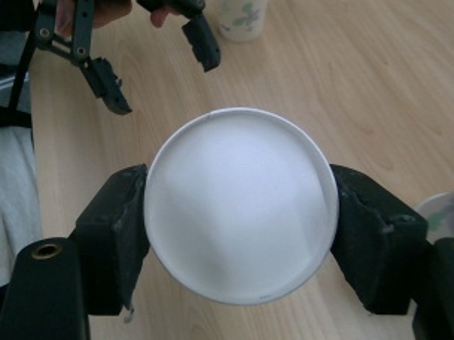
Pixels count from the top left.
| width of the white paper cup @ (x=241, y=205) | 2.0 in. |
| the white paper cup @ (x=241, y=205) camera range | 3.5 in. |
